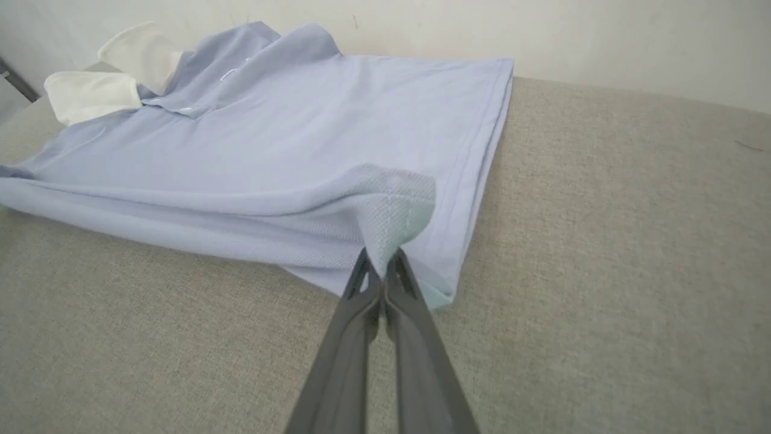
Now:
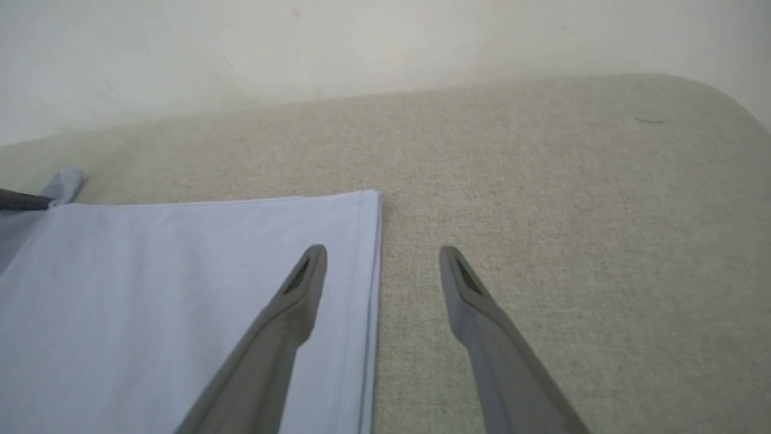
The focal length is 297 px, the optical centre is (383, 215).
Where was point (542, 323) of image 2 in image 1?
[605, 270]
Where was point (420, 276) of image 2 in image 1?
[503, 210]
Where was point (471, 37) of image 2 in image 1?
[587, 42]
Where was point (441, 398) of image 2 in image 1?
[502, 297]
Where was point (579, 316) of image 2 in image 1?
[641, 273]
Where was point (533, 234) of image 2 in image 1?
[613, 204]
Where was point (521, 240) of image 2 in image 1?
[601, 206]
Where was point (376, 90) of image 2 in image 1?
hidden
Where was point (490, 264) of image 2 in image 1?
[568, 216]
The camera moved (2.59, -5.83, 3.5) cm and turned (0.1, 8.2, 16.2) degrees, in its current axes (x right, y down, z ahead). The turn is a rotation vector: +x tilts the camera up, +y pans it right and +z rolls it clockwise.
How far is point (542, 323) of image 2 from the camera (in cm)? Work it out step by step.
Same point in image 1: (605, 270)
Lens distortion: small
Without the rotation = (605, 270) rotated by (-0.1, -8.2, -16.2) degrees = (551, 213)
Disparity in y = 213 − 323 = -110 px
Pixels from centre = 213 − 215 = -2 px
Depth = (focal length × move down − pixels from centre × move ahead) ÷ disparity = (297 × (-5.83) − (-2) × 3.5) ÷ (-110) = (-1731.51 − (-7)) ÷ (-110) = -1724.51 ÷ (-110) = 15.7 cm
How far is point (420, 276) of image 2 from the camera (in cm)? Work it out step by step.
Same point in image 1: (503, 210)
Lens distortion: small
Without the rotation = (503, 210) rotated by (-0.1, -8.2, -16.2) degrees = (451, 185)
Disparity in y = 185 − 276 = -91 px
Pixels from centre = 185 − 215 = -30 px
Depth = (focal length × move down − pixels from centre × move ahead) ÷ disparity = (297 × (-5.83) − (-30) × 3.5) ÷ (-91) = (-1731.51 − (-105)) ÷ (-91) = -1626.51 ÷ (-91) = 17.9 cm
